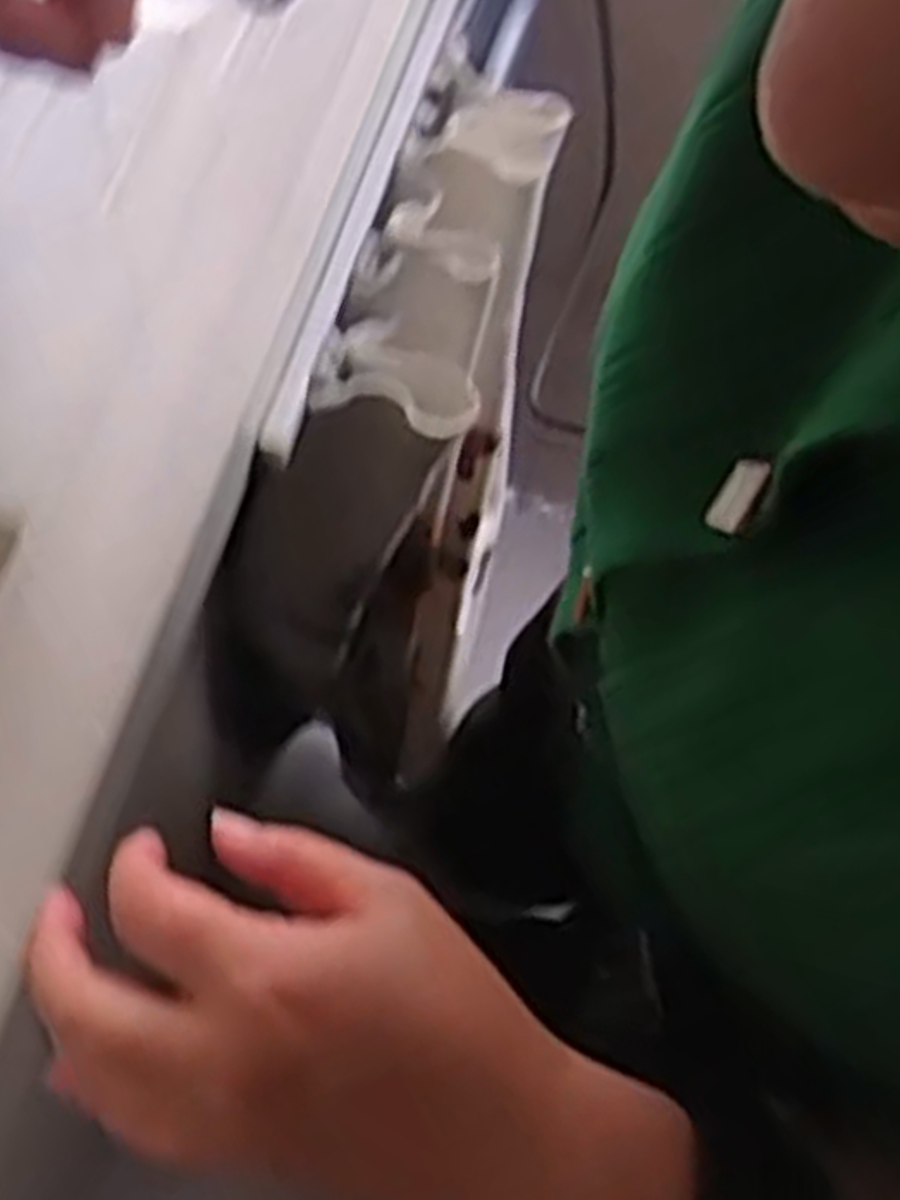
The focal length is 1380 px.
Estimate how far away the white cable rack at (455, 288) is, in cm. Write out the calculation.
Edges: (501, 91), (429, 441)
Actual size ≈ 15.3 cm
Apparent size = √((501 - 429)² + (441 - 91)²) = 357 px
Distance from the camera = focal length · actual size / apparent size = 1380 · 15.3 / 357 = 59.1 cm
